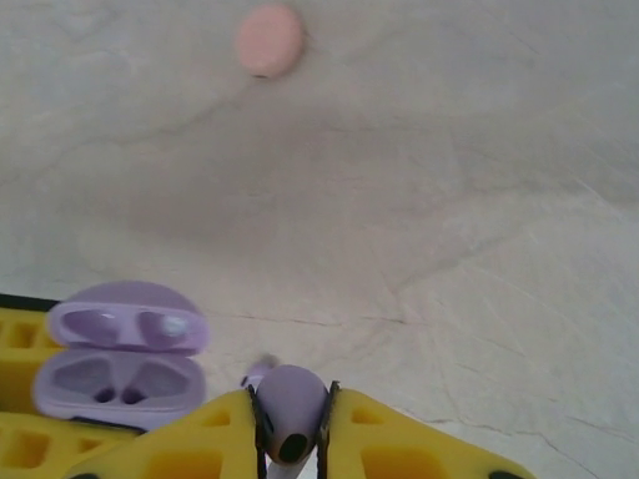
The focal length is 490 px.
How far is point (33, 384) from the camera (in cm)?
13.9
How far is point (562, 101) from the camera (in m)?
0.25
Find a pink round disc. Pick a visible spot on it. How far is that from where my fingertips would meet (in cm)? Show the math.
Where the fingertips would meet: pixel (291, 421), depth: about 9.3 cm
Pink round disc: pixel (271, 31), depth: about 32.2 cm
Forward = object depth - fingertip depth = 32.2 - 9.3 = 22.9 cm
Right of the fingertips: about -1.0 cm
Down from the fingertips: about -17.0 cm
Straight-line distance = sqrt(forward^2 + right^2 + down^2) = sqrt(22.9^2 + (-1.0)^2 + (-17.0)^2) = 28.5 cm
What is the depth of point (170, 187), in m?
0.36
